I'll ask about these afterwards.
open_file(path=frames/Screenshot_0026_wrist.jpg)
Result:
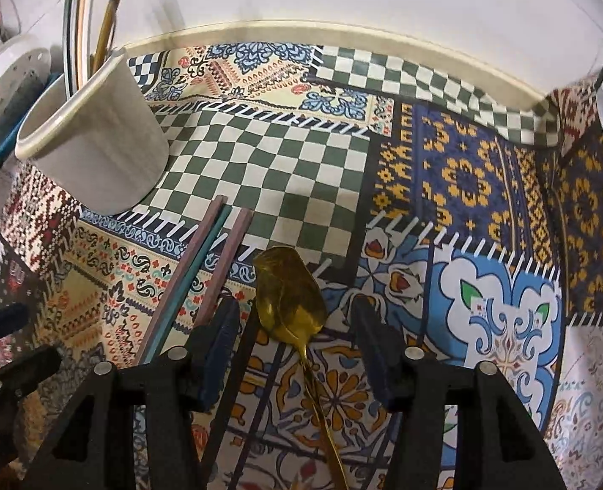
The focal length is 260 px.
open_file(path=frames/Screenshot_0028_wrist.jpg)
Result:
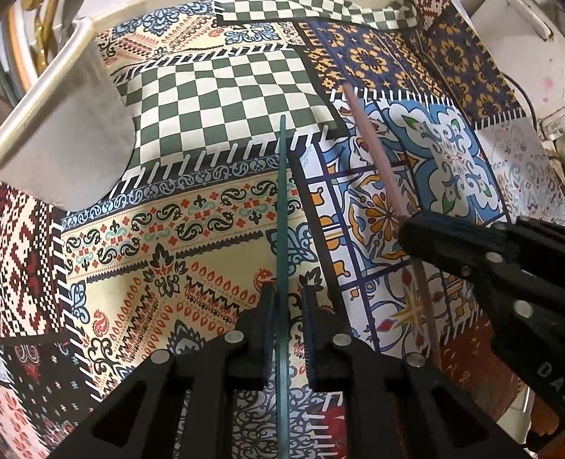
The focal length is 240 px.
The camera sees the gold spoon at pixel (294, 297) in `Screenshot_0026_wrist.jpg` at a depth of 11.5cm.
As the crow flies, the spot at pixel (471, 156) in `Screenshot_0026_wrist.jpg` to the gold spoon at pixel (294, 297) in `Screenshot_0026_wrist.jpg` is 17.1cm.
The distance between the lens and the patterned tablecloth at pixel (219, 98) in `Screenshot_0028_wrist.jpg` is 14.6cm.
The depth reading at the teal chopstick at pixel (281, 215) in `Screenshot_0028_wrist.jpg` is 13.1cm.
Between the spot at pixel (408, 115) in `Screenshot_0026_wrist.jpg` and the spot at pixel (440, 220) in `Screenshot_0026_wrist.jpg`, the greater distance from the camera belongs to the spot at pixel (408, 115) in `Screenshot_0026_wrist.jpg`.
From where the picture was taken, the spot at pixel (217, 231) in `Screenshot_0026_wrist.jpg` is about 14.5cm away.
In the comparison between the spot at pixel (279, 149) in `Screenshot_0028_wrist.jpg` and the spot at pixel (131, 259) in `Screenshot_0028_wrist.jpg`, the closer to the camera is the spot at pixel (131, 259) in `Screenshot_0028_wrist.jpg`.
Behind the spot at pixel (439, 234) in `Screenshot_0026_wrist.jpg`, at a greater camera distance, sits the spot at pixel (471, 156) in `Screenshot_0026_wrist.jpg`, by 2.4cm.
